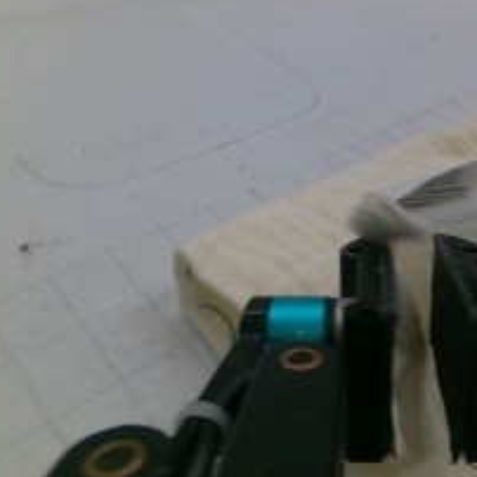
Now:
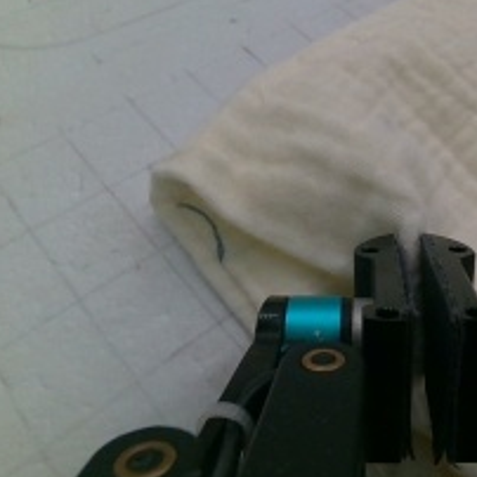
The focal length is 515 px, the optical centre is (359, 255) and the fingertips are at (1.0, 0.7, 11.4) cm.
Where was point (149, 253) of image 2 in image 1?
[177, 344]
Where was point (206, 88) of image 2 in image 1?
[220, 219]
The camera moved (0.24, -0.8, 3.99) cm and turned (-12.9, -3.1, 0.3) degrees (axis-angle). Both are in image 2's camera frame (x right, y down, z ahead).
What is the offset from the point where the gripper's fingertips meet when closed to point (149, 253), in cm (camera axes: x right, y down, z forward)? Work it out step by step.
In image 1: (177, 344)
Lens distortion: small
Without the rotation = (177, 344) rotated by (12.9, 3.1, -0.3) degrees = (210, 227)
Shift in x = 210 - 149 = 61 px
Pixels from centre = 210 - 359 = -149 px
Depth = (focal length × move right - pixels from centre × move ahead) / shift = (515 × 0.24 - (-149) × 3.99) / 61 = (123.6 - (-594.51)) / 61 = 718.11 / 61 = 11.8 cm
Right of the camera = (x - centre x) × depth / focal length = (149 - 359) × 11.8 / 515 = -4.8 cm
Down from the camera = (y - centre y) × depth / focal length = (253 - 255) × 11.8 / 515 = 0.0 cm
From the fingertips = (right, down, depth) - fingertips = (-4.8, 0.0, 11.8) - (1.0, 0.7, 11.4) = (-5.8, -0.7, 0.4) cm
Would the fingertips close on that exact spot? no
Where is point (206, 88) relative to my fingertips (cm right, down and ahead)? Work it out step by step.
In image 1: (220, 219)
Lens distortion: small
Without the rotation = (220, 219) rotated by (12.9, 3.1, -0.3) degrees = (244, 101)
Shift in x = 244 - 206 = 38 px
Pixels from centre = 244 - 359 = -115 px
Depth = (focal length × move right - pixels from centre × move ahead) / shift = (515 × 0.24 - (-115) × 3.99) / 38 = (123.6 - (-458.85)) / 38 = 582.45 / 38 = 15.3 cm
Right of the camera = (x - centre x) × depth / focal length = (206 - 359) × 15.3 / 515 = -4.5 cm
Down from the camera = (y - centre y) × depth / focal length = (88 - 255) × 15.3 / 515 = -5.0 cm
From the fingertips = (right, down, depth) - fingertips = (-4.5, -5.0, 15.3) - (1.0, 0.7, 11.4) = (-5.5, -5.7, 3.9) cm
Would the fingertips close on that exact spot? no
